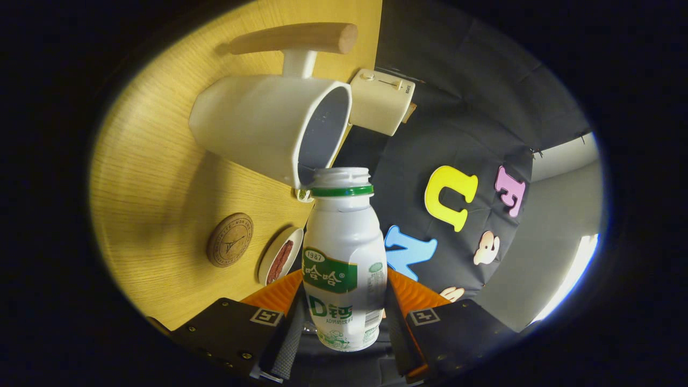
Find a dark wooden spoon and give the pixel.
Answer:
No dark wooden spoon in view.
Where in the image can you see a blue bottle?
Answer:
Not in the image.
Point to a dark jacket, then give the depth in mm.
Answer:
No dark jacket visible.
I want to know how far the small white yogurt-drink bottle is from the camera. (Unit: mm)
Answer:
88 mm.
